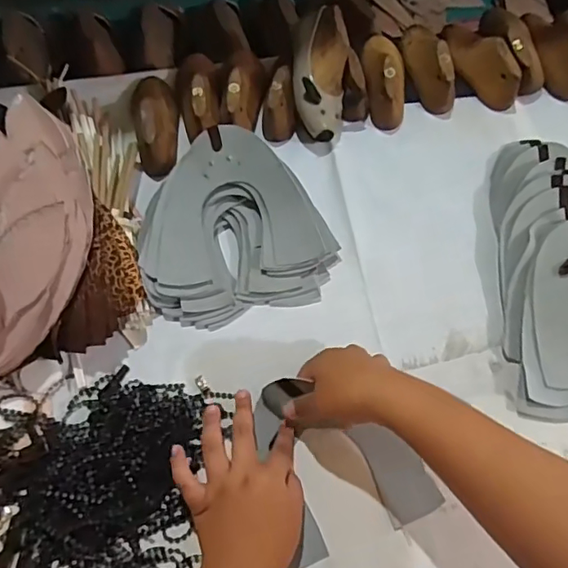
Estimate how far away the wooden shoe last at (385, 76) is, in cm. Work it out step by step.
Edges: (377, 34), (393, 130)
Physical span ~ 11.7 cm
Span in the image = sqrt((393 - 377)**2 + (130 - 34)**2) = 97 px
Focal length ~ 540 px
Distance from the camera = focal length * physical span / span in the image = 540 * 11.7 / 97 = 65.1 cm
